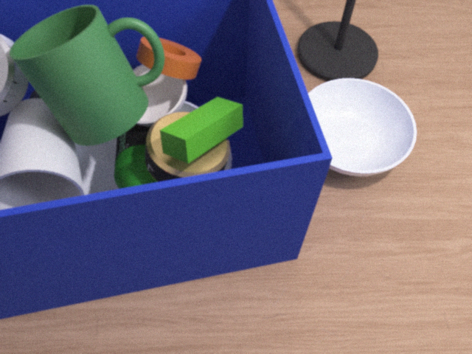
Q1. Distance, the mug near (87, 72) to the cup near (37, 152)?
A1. 86 millimeters

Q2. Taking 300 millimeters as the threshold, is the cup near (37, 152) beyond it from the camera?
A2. yes

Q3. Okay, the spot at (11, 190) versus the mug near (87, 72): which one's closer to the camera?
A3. the mug near (87, 72)

